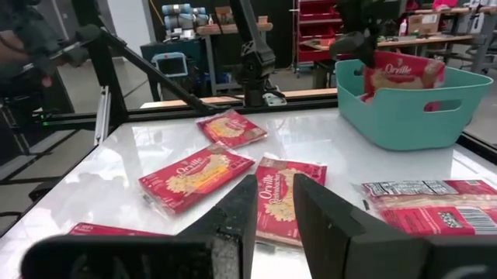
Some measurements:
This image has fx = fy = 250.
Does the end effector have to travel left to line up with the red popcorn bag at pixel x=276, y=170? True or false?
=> false
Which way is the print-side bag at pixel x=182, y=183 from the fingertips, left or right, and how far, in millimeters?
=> 113 mm left to line up with the print-side bag at pixel x=182, y=183.
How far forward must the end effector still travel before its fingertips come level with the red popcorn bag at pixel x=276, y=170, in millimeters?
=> 258 mm or so.
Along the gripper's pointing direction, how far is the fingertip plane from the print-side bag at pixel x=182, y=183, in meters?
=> Around 0.238 m to go.
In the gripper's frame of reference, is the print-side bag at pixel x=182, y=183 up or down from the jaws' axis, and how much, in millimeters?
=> The TCP, moving up or down in the gripper's own frame to center on the print-side bag at pixel x=182, y=183, needs to go 138 mm down.
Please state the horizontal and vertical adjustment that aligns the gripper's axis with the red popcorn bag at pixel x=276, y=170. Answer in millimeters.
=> In the tool frame, pointing the fingers straight at the red popcorn bag at pixel x=276, y=170 calls for a shift of 31 mm right and 126 mm down.
